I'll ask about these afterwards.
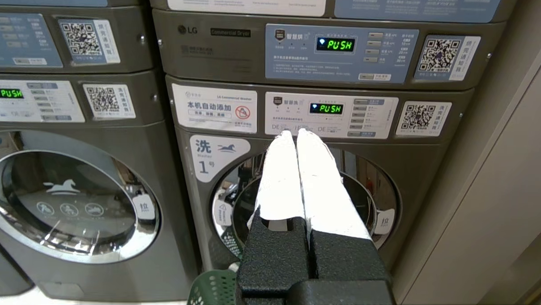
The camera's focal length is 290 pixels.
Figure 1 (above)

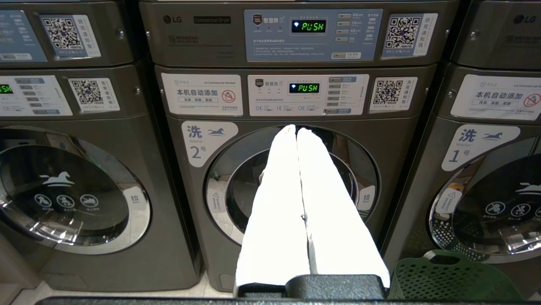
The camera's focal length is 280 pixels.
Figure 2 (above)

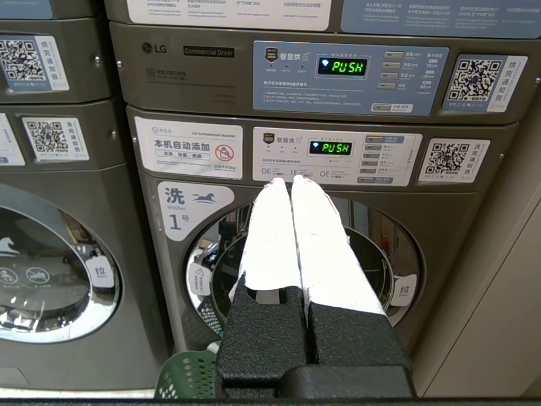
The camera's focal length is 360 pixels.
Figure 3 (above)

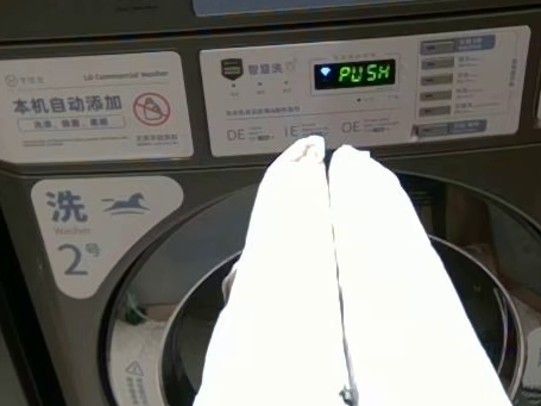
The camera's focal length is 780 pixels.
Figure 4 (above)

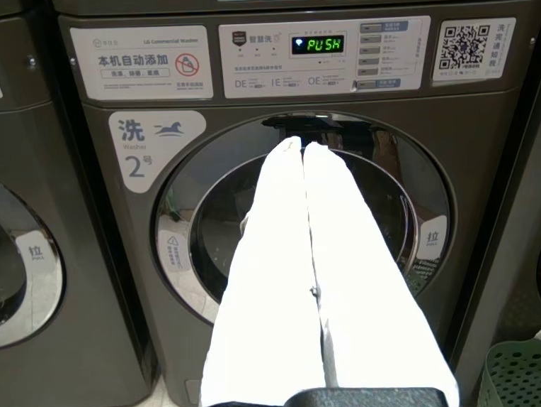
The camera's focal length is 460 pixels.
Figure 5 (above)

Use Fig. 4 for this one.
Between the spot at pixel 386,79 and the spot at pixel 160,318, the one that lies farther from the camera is the spot at pixel 160,318.
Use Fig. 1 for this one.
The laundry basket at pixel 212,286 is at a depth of 1037 mm.
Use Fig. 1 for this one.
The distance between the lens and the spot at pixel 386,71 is 571 mm.
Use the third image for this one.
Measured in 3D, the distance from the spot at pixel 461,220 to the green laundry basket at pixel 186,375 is 820 mm.
